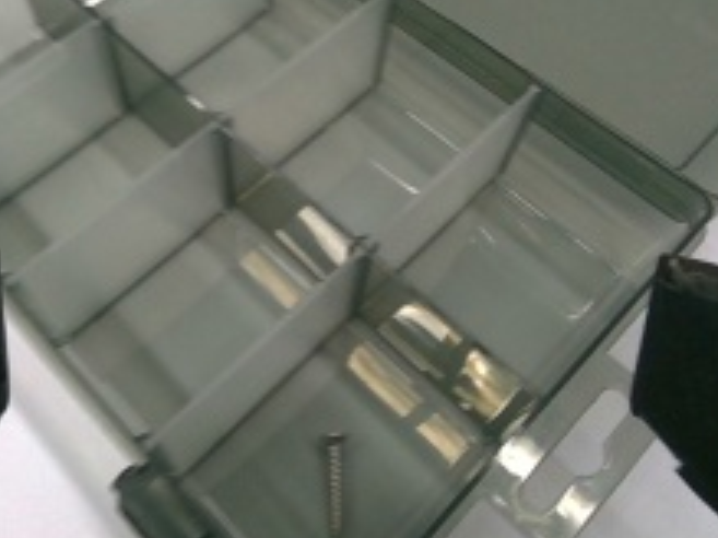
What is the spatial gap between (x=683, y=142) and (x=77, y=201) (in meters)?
0.180

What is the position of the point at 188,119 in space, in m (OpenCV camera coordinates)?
(-0.045, -0.040, 0.183)

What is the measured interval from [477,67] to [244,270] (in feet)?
0.272

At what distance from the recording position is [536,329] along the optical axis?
0.199 meters

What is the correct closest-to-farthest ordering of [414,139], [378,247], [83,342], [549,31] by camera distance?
[378,247] < [83,342] < [414,139] < [549,31]

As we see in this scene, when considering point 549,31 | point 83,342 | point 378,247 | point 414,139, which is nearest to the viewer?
point 378,247

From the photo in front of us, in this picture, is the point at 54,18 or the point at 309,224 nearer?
the point at 309,224

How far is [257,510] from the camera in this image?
0.569ft

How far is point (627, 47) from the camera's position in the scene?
9.44 inches

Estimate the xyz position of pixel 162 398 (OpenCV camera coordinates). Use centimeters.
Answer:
(-5.1, 3.4, 18.2)

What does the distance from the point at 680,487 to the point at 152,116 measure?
0.555 feet

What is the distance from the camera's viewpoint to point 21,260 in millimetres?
194

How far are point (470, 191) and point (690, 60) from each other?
9.1 centimetres

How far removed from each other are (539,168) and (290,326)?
0.332 ft

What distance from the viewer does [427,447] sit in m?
0.183

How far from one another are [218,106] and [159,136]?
2.2cm

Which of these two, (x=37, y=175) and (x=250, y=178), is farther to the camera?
(x=37, y=175)

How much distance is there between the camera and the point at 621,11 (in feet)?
0.810

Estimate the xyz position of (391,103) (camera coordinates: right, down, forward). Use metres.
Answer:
(0.010, -0.052, 0.225)

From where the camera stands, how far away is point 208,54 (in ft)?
0.750

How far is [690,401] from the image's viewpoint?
90 millimetres

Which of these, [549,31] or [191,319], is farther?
[549,31]

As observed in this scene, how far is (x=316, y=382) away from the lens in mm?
187
